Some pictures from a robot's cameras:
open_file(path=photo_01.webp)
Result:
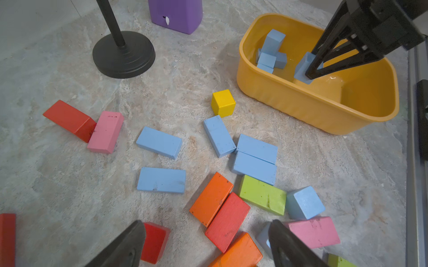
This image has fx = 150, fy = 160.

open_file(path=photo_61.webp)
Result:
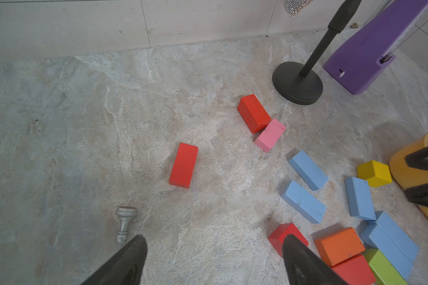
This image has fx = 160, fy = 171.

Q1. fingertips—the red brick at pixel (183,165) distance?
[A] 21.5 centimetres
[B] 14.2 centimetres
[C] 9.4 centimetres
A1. B

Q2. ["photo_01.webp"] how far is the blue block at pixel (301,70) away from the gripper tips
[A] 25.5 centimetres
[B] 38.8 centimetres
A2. A

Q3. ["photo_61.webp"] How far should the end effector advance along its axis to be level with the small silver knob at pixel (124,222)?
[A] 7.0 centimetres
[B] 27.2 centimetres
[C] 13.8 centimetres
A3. A

